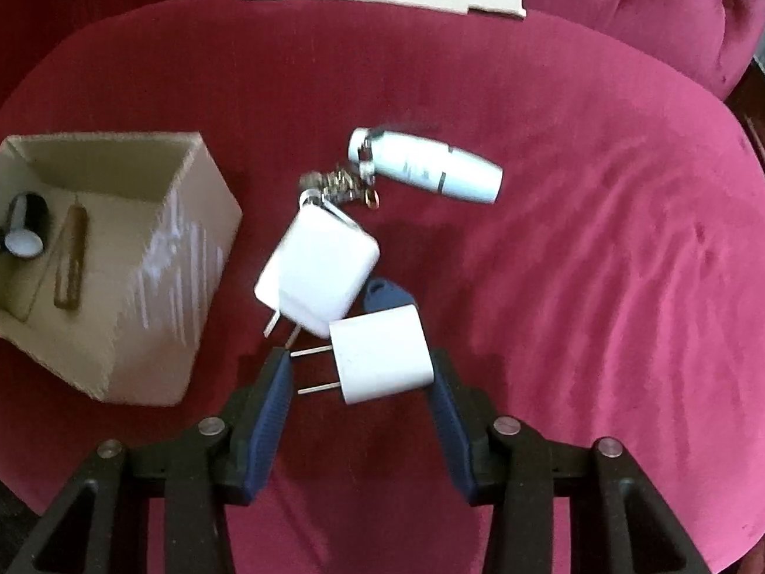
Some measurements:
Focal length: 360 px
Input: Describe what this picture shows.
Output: A gripper's jaws are around a white plug above a red cushioned surface, with another white plug, a pale tube-shaped object, some small metal pieces and an open box nearby.
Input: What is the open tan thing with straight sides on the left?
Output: It is an open cardboard box with a few small items inside.
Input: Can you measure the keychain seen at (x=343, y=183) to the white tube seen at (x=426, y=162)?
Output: Approximately 0.047 meters.
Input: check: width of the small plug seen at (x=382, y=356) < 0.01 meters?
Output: No.
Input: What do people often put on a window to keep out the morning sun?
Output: Curtains or blinds
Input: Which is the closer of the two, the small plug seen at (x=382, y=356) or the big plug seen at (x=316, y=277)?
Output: The small plug.
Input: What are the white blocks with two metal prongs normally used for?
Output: Plugging into a power outlet
